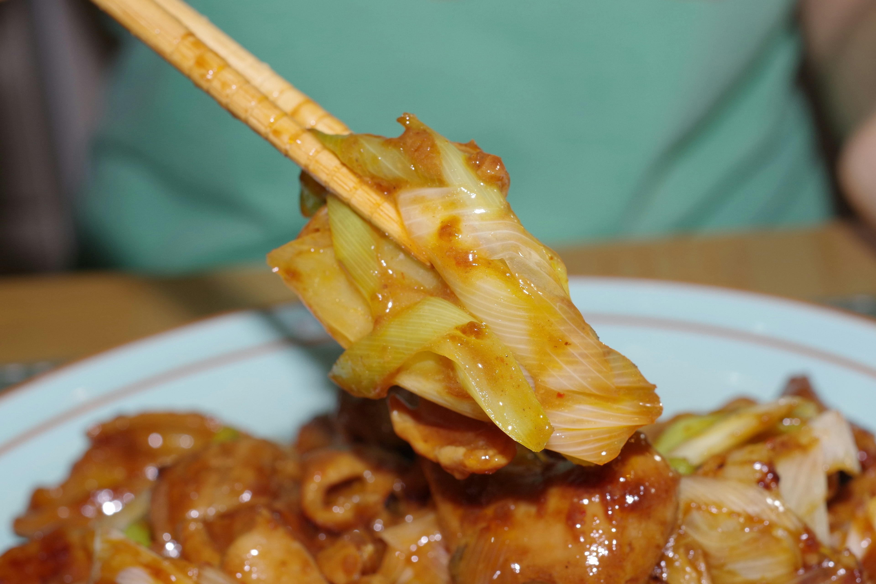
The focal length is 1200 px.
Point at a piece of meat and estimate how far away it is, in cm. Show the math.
Location: (116, 469)
Endpoints: (16, 532), (200, 415)
Size in the image = sqrt((200 - 16)^2 + (532 - 415)^2) = 218 px
Actual size: about 4.6 cm
Depth = focal length * actual size / size in the image = 1200 * 4.6 / 218 = 25.3 cm
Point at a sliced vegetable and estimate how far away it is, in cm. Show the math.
Location: (525, 307)
Endpoints: (404, 118), (624, 441)
Size in the image = sqrt((624 - 404)^2 + (441 - 118)^2) = 391 px
Actual size: about 5.8 cm
Depth = focal length * actual size / size in the image = 1200 * 5.8 / 391 = 17.8 cm
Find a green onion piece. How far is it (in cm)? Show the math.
Location: (684, 431)
Endpoints: (654, 447), (723, 413)
Size in the image = sqrt((723 - 654)^2 + (447 - 413)^2) = 77 px
Actual size: about 1.4 cm
Depth = focal length * actual size / size in the image = 1200 * 1.4 / 77 = 21.8 cm
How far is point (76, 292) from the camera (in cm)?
31.5
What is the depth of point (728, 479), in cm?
21.0
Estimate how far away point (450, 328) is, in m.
0.177
